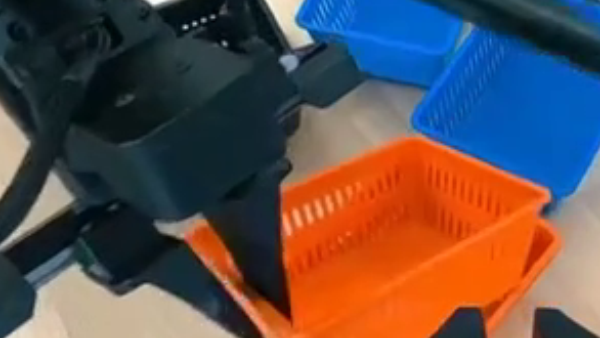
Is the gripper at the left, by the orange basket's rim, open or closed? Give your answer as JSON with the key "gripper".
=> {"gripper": "closed"}
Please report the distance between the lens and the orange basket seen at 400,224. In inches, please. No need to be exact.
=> 16
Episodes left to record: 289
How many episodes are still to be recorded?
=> 289 episodes
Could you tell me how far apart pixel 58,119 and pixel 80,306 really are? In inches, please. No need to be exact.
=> 11
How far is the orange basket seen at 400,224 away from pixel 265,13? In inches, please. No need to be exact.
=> 8
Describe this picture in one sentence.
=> A black robotic gripper reaches toward the edge of stacked orange baskets on a pale surface, with blue baskets and a black one behind.
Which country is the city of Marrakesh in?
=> Morocco
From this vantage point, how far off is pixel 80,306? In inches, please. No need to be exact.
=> 18
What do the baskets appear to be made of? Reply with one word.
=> Plastic
